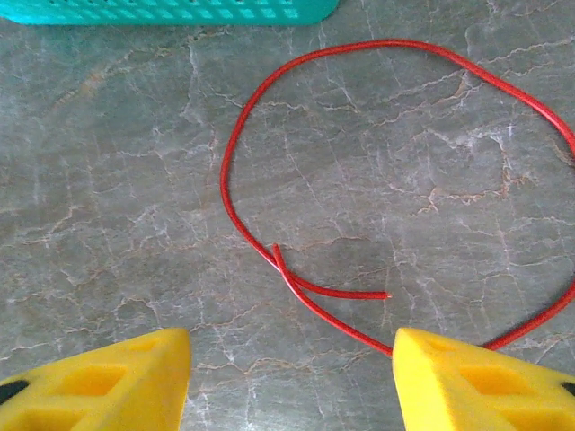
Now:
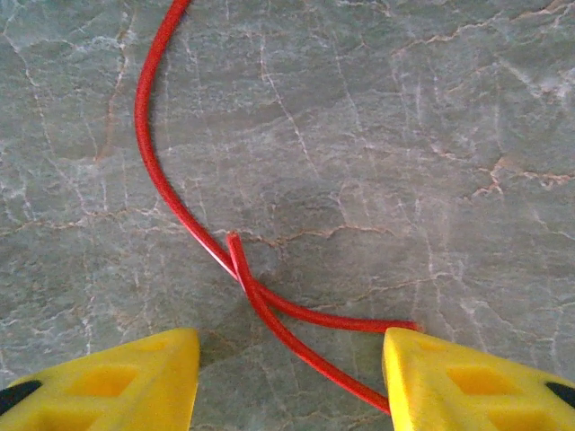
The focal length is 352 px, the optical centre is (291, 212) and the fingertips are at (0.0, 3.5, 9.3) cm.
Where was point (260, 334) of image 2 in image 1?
[295, 304]
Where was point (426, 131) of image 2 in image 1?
[384, 176]
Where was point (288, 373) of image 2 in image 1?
[313, 326]
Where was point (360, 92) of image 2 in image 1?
[343, 158]
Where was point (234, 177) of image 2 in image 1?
[275, 213]
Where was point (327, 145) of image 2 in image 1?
[326, 191]
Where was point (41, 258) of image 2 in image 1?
[175, 265]
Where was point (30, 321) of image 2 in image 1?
[171, 300]
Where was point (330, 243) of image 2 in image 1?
[332, 248]
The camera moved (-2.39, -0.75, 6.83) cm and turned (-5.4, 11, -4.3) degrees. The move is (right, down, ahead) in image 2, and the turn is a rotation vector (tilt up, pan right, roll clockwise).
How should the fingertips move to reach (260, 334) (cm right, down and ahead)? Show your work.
In image 1: (295, 304)
Lens distortion: small
With the camera's turn undone = (295, 304) rotated by (5.4, -11, 4.3) degrees = (222, 268)
Disparity in y = 268 − 334 = -66 px
Pixels from centre = 268 − 212 = 56 px
Depth = (focal length × move down − pixels from centre × move ahead) ÷ disparity = (352 × (-0.75) − 56 × 6.83) ÷ (-66) = (-264 − 382.48) ÷ (-66) = -646.48 ÷ (-66) = 9.8 cm
Right of the camera = (x − centre x) × depth ÷ focal length = (260 − 291) × 9.8 ÷ 352 = -0.9 cm
Down from the camera = (y − centre y) × depth ÷ focal length = (334 − 212) × 9.8 ÷ 352 = 3.4 cm
From the fingertips = (right, down, depth) − fingertips = (-0.9, 3.4, 9.8) − (0.0, 3.5, 9.3) = (-0.9, -0.1, 0.5) cm
Would closing now pinch that exact spot? yes
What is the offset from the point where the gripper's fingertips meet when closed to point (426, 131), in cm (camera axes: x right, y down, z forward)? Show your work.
In image 1: (384, 176)
Lens distortion: small
With the camera's turn undone = (384, 176) rotated by (5.4, -11, 4.3) degrees = (319, 148)
Disparity in x = 319 − 426 = -107 px
Pixels from centre = 319 − 291 = 28 px
Depth = (focal length × move right − pixels from centre × move ahead) ÷ disparity = (352 × (-2.39) − 28 × 6.83) ÷ (-107) = (-841.28 − 191.24) ÷ (-107) = -1032.52 ÷ (-107) = 9.6 cm
Right of the camera = (x − centre x) × depth ÷ focal length = (426 − 291) × 9.6 ÷ 352 = 3.7 cm
Down from the camera = (y − centre y) × depth ÷ focal length = (131 − 212) × 9.6 ÷ 352 = -2.2 cm
From the fingertips = (right, down, depth) − fingertips = (3.7, -2.2, 9.6) − (0.0, 3.5, 9.3) = (3.7, -5.7, 0.3) cm
Would closing now pinch that exact spot? no
